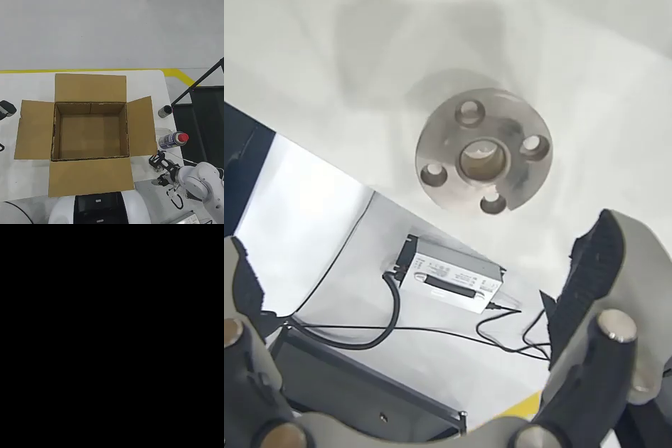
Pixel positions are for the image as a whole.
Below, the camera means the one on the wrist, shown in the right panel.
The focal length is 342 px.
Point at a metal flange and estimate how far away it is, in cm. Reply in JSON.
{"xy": [446, 143], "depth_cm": 14.0}
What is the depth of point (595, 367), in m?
0.070
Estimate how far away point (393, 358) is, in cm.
117.0
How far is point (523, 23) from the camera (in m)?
0.129
